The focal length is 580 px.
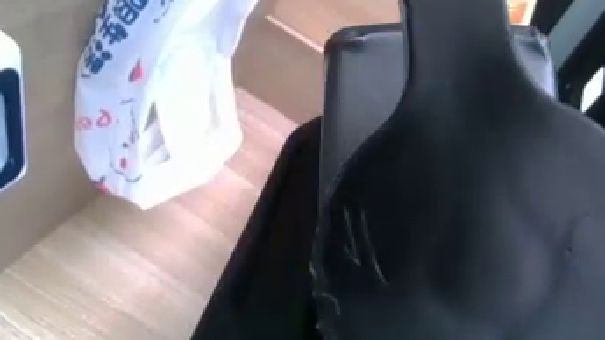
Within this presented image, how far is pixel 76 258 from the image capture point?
65.6 centimetres

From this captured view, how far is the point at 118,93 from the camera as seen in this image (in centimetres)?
49.8

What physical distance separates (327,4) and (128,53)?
17.60 inches

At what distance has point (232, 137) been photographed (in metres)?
0.678

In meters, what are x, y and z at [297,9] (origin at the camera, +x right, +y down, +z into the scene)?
(-0.006, -0.248, 0.886)

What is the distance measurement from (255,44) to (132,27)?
1.522 ft

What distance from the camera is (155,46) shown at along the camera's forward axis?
1.520ft

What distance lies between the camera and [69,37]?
0.496 metres

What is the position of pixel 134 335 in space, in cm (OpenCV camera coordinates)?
(-17.4, 17.3, 61.9)

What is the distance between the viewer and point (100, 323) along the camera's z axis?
2.020 feet

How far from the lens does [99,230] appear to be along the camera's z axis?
690 millimetres

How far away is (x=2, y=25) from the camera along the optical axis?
16.30 inches

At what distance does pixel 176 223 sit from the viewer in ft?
2.430

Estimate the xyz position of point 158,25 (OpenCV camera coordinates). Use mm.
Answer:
(-111, -113, 460)
